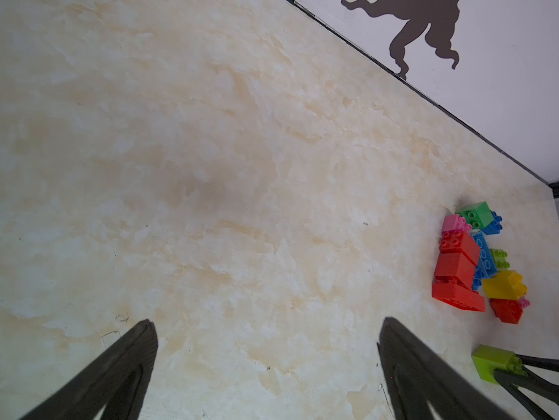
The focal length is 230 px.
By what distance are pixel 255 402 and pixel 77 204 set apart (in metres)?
0.233

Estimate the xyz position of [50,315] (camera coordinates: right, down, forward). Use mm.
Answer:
(-177, 76, 173)

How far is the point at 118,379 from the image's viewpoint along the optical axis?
0.236 ft

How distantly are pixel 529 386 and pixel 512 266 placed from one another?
22.8 cm

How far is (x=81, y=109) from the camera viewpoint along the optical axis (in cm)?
21.1

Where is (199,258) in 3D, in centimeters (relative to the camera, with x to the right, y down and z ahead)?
(-8.0, 4.4, 22.9)

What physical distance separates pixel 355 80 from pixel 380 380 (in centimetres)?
40.3

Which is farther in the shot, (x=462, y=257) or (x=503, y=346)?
(x=503, y=346)

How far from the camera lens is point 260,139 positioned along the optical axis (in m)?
0.291

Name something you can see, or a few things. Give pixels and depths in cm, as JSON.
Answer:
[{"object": "lime brick", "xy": [490, 361], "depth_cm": 34.8}]

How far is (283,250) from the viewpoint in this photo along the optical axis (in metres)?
0.271

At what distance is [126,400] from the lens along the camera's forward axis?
79 millimetres

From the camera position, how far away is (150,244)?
0.699ft

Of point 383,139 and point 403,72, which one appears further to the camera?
point 403,72

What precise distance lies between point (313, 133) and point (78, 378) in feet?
1.052

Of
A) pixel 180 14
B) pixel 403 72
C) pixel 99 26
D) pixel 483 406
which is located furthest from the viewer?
pixel 403 72

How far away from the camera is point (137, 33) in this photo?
0.824 ft

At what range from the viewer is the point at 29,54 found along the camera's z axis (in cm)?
20.1
